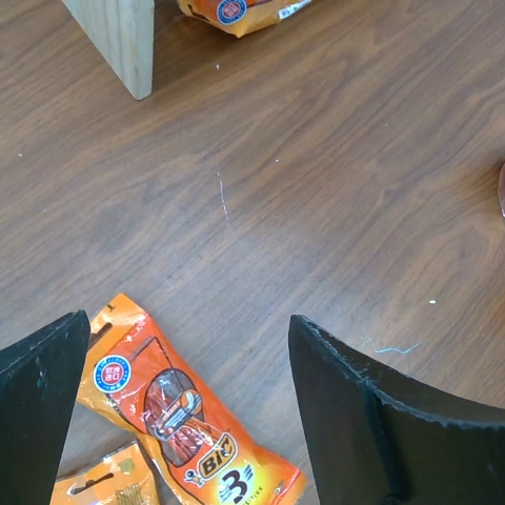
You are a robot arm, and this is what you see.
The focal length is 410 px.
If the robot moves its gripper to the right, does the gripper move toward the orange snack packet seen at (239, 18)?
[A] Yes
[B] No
[A] Yes
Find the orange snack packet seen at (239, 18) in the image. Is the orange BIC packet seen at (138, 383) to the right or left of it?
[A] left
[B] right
[A] left
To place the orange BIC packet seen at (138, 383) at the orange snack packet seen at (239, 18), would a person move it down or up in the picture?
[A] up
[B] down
[A] up
